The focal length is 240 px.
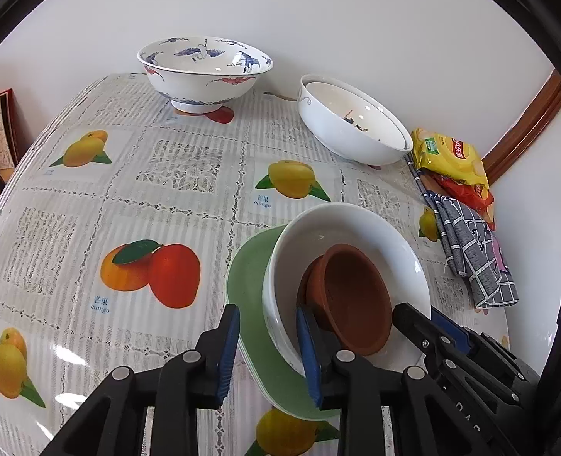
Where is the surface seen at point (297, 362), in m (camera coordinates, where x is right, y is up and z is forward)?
(0.009, -0.066, 0.103)

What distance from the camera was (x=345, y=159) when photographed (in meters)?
0.335

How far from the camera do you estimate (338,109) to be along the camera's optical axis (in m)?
0.382

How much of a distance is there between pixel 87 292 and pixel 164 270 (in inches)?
2.71

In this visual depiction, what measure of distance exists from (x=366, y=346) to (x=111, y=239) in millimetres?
207

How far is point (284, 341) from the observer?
0.101 meters

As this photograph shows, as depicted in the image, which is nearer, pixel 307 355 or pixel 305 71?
pixel 307 355

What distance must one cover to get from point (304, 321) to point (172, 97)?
28.3 centimetres

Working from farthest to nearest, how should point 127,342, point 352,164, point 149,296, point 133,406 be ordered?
1. point 352,164
2. point 149,296
3. point 127,342
4. point 133,406

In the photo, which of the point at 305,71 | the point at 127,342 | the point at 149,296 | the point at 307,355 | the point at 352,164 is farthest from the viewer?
the point at 305,71

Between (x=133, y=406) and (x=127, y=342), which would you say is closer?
(x=133, y=406)

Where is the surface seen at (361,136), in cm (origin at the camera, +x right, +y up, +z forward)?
(9.8, 11.1, 26.0)

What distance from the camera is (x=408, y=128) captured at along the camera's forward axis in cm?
46.2

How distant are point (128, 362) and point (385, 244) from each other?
0.675 ft

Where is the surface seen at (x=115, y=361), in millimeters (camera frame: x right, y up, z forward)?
(-116, -91, 117)

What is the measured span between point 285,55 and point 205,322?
0.421 metres

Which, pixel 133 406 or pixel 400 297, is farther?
pixel 400 297

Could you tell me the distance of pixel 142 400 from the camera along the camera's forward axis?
0.180ft

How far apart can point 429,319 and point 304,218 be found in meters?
0.105

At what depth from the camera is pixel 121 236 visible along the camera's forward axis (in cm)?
16.6

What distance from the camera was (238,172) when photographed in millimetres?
242

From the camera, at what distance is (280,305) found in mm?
127

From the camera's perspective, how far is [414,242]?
29.3 centimetres
